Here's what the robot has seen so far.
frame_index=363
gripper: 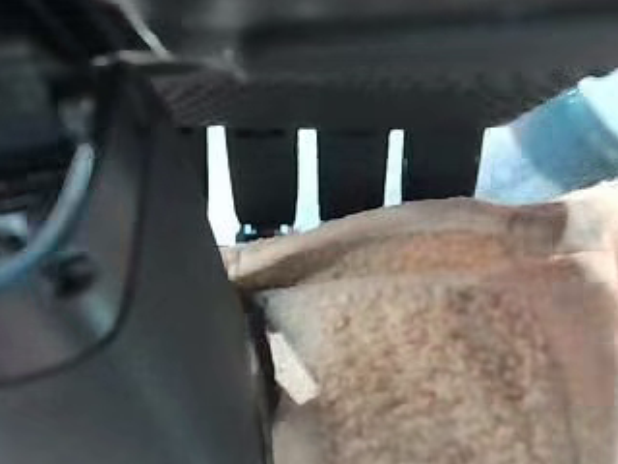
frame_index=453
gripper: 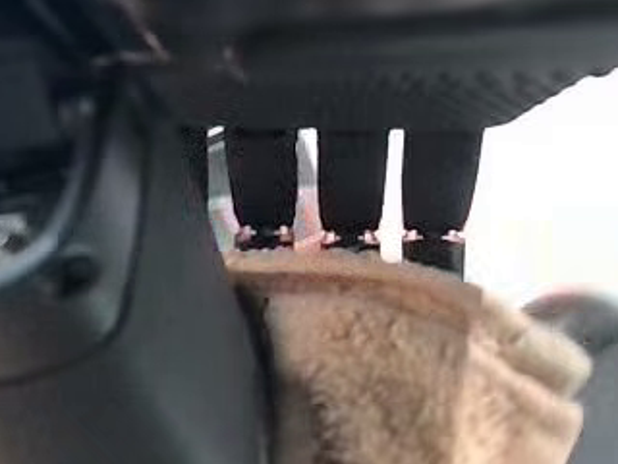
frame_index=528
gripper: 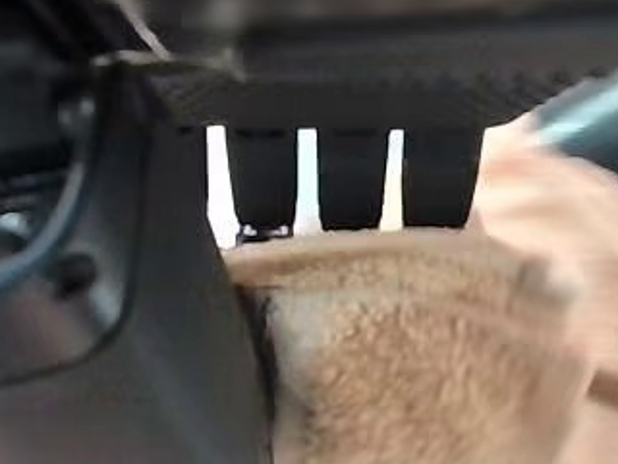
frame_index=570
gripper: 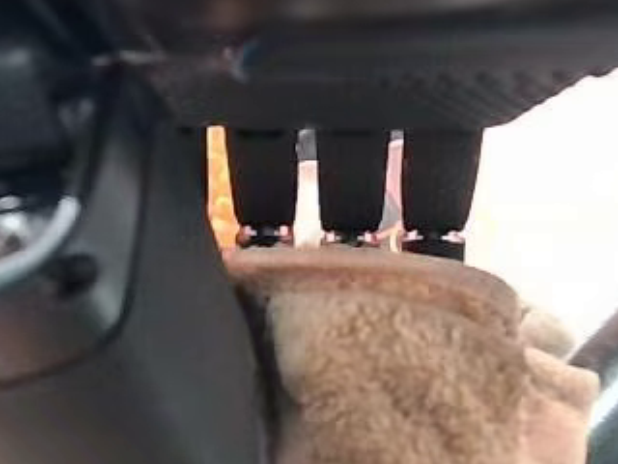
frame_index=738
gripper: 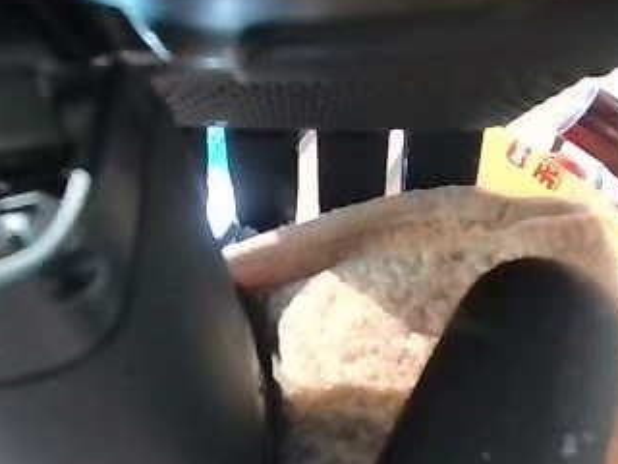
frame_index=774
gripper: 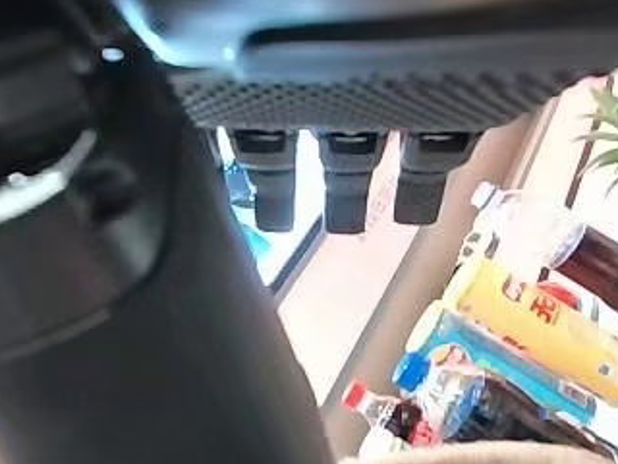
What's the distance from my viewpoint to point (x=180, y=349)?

6.5 cm

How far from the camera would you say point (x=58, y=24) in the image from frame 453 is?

5.7 cm

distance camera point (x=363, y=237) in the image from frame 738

9.7 cm

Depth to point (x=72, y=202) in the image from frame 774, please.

5.5 cm

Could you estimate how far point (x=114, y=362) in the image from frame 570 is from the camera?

6.4 cm

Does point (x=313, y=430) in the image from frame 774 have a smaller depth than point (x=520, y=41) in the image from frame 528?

nope

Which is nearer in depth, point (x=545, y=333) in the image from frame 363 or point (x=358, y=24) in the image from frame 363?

point (x=358, y=24) in the image from frame 363

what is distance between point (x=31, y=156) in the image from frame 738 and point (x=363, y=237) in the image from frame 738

5.5 cm

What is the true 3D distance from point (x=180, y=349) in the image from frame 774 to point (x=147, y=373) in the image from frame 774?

0.5 cm

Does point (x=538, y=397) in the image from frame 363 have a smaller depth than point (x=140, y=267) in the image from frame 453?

nope

